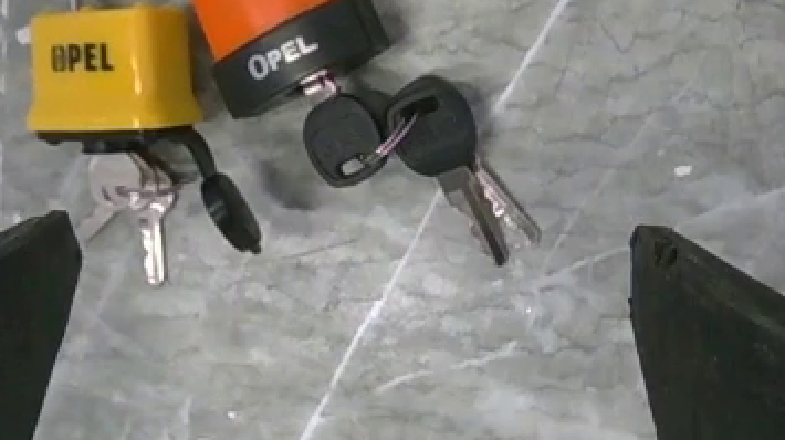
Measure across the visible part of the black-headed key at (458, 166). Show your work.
Real span ~ 5.2 cm
Endpoints: (405, 86), (508, 241)
Span in pixels = sqrt((508 - 405)**2 + (241 - 86)**2) = 186 px
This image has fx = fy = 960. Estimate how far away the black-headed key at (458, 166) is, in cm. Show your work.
Distance from the camera = focal length * real span / span in pixels = 960 * 5.2 / 186 = 26.8 cm
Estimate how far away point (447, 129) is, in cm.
25.0
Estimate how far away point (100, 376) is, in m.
0.32
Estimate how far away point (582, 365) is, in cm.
26.2
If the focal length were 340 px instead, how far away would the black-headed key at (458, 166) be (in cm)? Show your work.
Distance from the camera = focal length * real span / span in pixels = 340 * 5.2 / 186 = 9.5 cm
